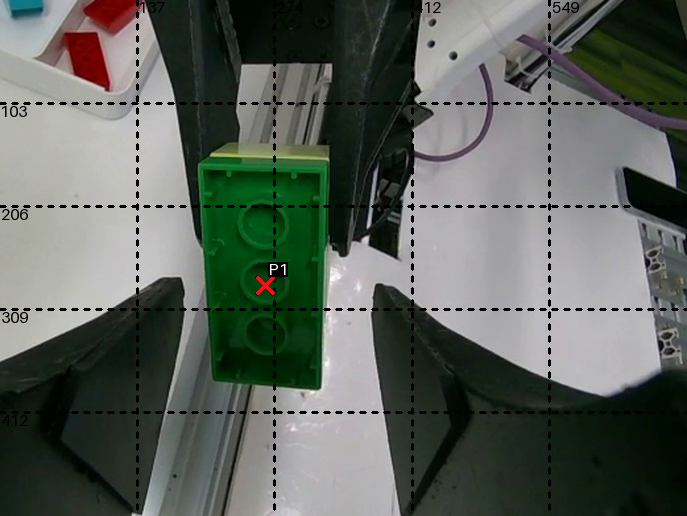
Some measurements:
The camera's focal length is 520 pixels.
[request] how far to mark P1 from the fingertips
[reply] 0.7 cm
